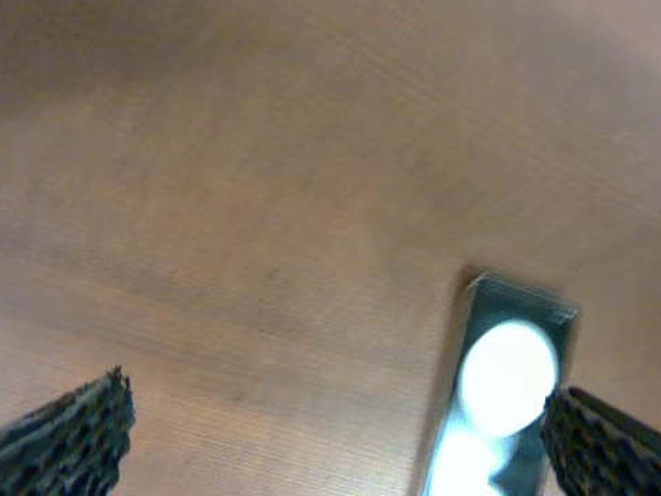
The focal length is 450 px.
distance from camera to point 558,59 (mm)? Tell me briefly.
Maybe 273 mm.
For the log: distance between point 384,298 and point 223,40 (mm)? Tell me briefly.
My estimate is 150 mm.
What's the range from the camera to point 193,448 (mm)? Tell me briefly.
201 mm or so.
